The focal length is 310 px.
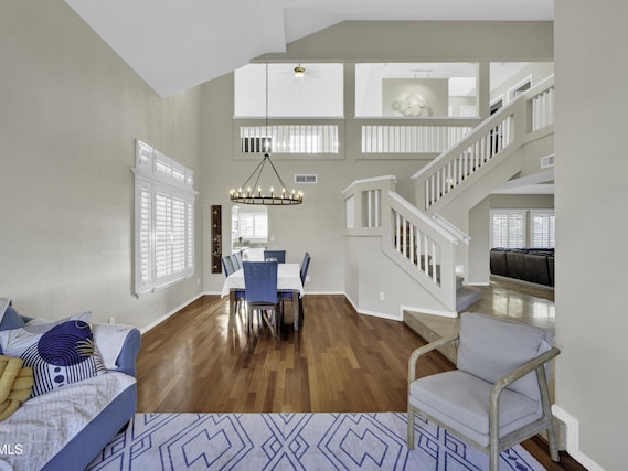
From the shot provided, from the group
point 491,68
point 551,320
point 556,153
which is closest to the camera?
point 556,153

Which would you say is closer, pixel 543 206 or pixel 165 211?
pixel 165 211

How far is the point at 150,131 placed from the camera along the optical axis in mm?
4314

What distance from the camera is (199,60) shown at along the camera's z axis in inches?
160

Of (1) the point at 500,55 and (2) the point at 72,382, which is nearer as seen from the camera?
(2) the point at 72,382

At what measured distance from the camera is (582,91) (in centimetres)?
191

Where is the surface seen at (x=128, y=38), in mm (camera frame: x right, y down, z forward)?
(-2054, -2182, 3331)

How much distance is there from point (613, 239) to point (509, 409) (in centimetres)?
104

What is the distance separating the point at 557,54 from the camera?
211 cm

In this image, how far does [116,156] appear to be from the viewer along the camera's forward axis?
348 cm

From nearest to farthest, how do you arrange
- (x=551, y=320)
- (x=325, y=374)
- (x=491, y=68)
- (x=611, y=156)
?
(x=611, y=156)
(x=325, y=374)
(x=551, y=320)
(x=491, y=68)

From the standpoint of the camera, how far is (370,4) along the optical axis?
13.5 feet

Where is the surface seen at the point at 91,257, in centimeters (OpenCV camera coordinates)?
(-227, 23, 305)

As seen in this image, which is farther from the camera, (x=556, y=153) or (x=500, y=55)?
(x=500, y=55)

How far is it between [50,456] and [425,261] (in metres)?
4.27

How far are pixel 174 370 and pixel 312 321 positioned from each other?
2226mm

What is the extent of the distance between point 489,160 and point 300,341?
15.3 ft

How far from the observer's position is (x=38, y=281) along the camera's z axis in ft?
7.89

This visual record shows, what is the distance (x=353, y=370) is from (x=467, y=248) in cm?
434

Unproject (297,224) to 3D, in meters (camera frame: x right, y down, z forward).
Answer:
(-0.39, -0.25, 6.92)

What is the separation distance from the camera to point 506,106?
577 cm

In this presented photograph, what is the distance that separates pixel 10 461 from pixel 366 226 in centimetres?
465

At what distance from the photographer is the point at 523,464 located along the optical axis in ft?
6.20
